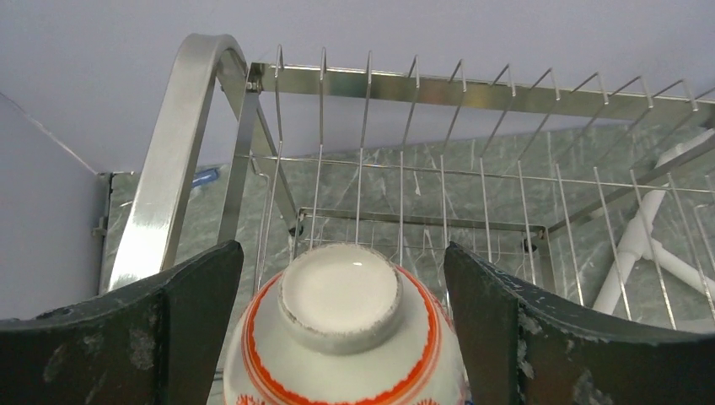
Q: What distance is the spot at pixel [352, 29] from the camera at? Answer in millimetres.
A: 425 millimetres.
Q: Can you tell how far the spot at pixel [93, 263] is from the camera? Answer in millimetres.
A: 564 millimetres.
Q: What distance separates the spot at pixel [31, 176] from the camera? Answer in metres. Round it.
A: 0.47 metres.
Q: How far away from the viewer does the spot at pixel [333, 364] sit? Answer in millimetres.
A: 128 millimetres.
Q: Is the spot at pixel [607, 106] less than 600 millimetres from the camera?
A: Yep.
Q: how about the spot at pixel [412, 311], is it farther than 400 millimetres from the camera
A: Nope.
